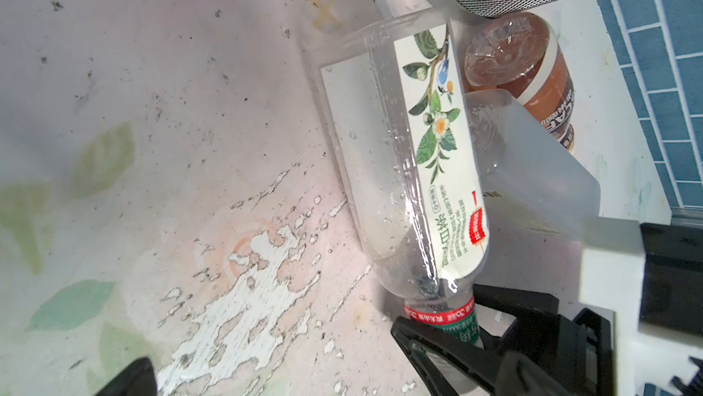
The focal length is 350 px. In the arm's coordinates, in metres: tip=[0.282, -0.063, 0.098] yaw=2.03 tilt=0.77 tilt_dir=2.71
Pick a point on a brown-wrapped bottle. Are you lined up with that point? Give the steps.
Brown-wrapped bottle: at (513, 59)
Spot straight below the gripper: (206, 282)
Offset right in the picture ≈ 0.187 m
Offset up in the picture ≈ 0.116 m
Picture right, in the arm's axes = (cos(yaw), sin(yaw)) = (cos(2.03), sin(2.03)) = (-0.443, 0.896)
Picture up, in the arm's axes = (-sin(yaw), cos(yaw)) = (-0.896, -0.443)
Move = offset right * picture right + offset up * picture up = 0.187 * (-0.443, 0.896) + 0.116 * (-0.896, -0.443) = (-0.187, 0.116) m
Goal = tip + move = (0.282, -0.063) + (-0.187, 0.116) = (0.095, 0.053) m
Length of the move = sqrt((-0.187)^2 + 0.116^2) = 0.220 m
Lined up (within 0.02 m)? 0.220 >= 0.02, so no
